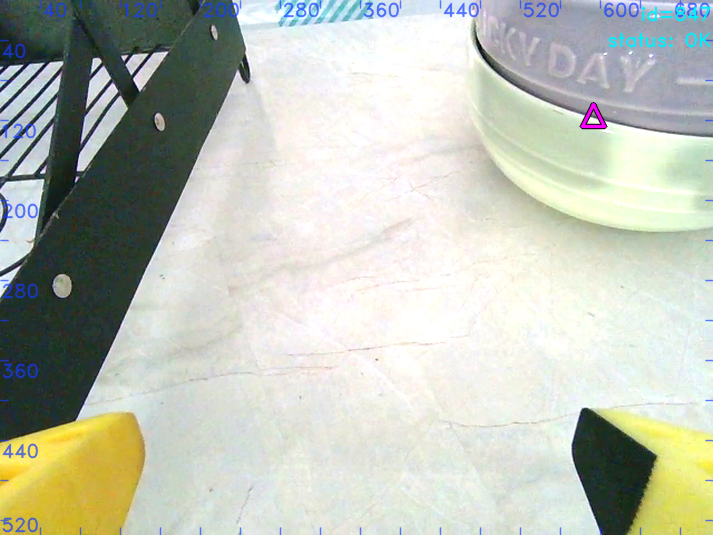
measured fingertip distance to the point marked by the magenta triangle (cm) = 12.5
